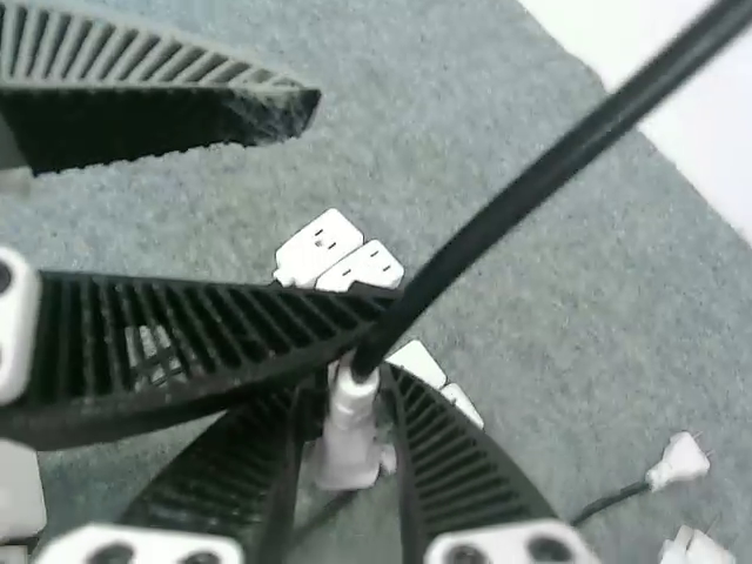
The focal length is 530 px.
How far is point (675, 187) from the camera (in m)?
0.424
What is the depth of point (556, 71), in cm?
45.7
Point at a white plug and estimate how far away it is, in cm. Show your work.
Location: (330, 237)
Edges: (298, 231), (329, 268)
Size in pixels = sqrt((329 - 298)**2 + (268 - 231)**2) = 48 px
True size ~ 3.0 cm
Depth = focal length * true size / size in pixels = 530 * 3.0 / 48 = 33.1 cm
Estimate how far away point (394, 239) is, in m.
0.346
